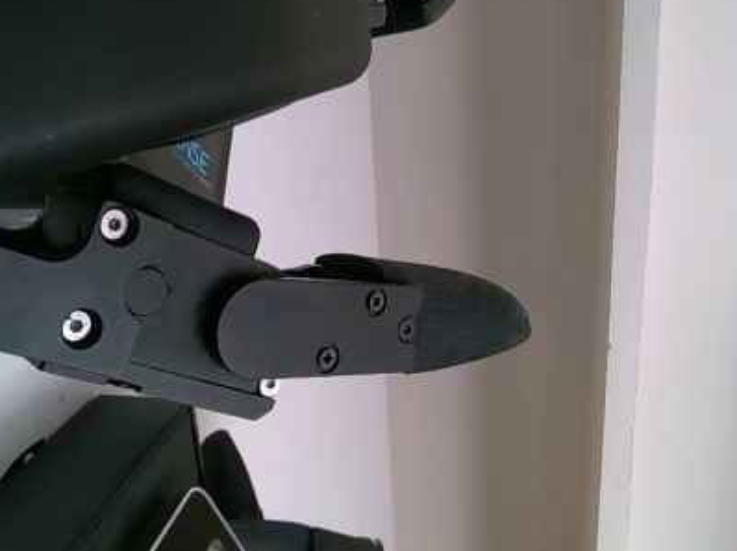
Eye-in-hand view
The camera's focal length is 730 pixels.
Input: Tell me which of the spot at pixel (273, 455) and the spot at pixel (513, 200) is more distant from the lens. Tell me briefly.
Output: It's the spot at pixel (513, 200).
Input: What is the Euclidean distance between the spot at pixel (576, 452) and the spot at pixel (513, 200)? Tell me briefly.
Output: Approximately 0.230 m.
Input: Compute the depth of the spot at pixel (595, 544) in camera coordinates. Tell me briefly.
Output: About 0.640 m from the camera.
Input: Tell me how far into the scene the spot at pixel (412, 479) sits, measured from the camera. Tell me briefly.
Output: It's about 0.681 m away.
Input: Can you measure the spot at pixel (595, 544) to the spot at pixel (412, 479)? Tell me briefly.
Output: Around 0.161 m.
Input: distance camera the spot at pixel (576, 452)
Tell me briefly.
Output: Maybe 0.637 m.
